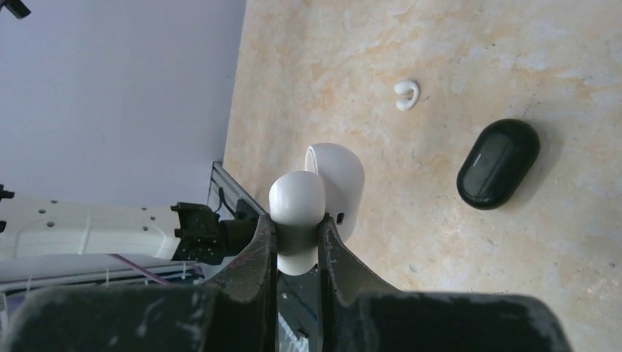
How long is the black oval case physically? I need it in centimetres.
6.5

What is the distance between the black oval case at (504, 152) and the small white earbud at (407, 86), measured point to point? I need it in centimetres.
11.8

For my lab report, what is the width of the black oval case? I need it in centimetres.
3.8

